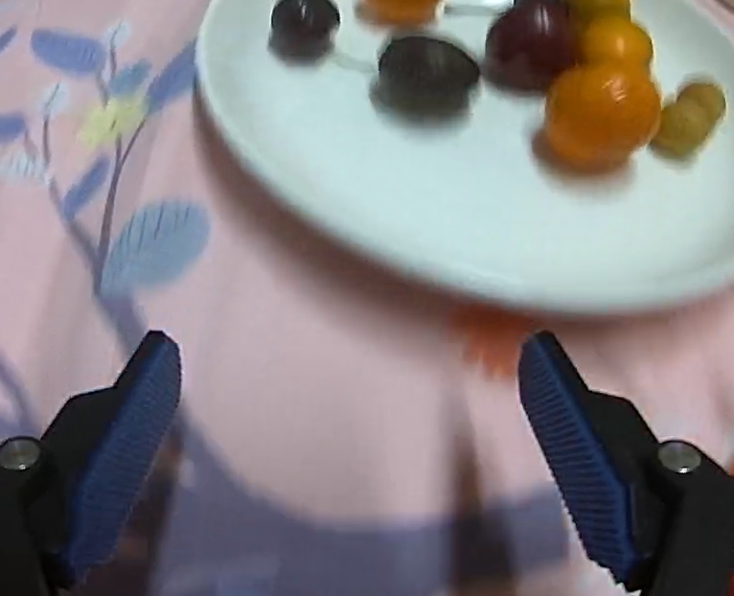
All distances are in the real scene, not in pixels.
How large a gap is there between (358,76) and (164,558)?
0.195 metres

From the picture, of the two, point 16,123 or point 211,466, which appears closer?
point 211,466

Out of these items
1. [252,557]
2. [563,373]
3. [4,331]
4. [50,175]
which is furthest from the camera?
[50,175]

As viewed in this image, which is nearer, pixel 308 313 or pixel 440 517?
pixel 440 517

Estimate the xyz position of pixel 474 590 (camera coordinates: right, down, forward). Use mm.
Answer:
(28, 78, 140)

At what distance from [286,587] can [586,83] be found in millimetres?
186

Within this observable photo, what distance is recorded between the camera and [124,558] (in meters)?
0.131

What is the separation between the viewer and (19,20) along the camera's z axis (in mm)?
242

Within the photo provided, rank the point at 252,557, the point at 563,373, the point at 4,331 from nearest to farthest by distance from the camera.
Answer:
the point at 563,373 < the point at 252,557 < the point at 4,331

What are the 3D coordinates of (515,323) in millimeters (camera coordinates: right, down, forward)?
(46, 9, 183)

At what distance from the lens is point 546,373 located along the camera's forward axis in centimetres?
10.9

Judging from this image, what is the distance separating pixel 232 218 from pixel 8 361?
0.290 ft

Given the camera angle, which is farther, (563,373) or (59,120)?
(59,120)

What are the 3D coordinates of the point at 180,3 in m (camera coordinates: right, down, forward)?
(-0.097, -0.149, 0.266)

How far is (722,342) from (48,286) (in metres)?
0.230

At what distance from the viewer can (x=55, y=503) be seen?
7.1 centimetres

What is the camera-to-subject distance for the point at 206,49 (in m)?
0.193

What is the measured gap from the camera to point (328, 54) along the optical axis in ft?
0.783

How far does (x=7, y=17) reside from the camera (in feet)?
0.795

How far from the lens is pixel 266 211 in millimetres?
195

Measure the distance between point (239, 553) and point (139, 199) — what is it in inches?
4.73

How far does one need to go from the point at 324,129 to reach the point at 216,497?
138 millimetres

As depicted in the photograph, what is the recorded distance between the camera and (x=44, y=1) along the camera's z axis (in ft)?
0.834
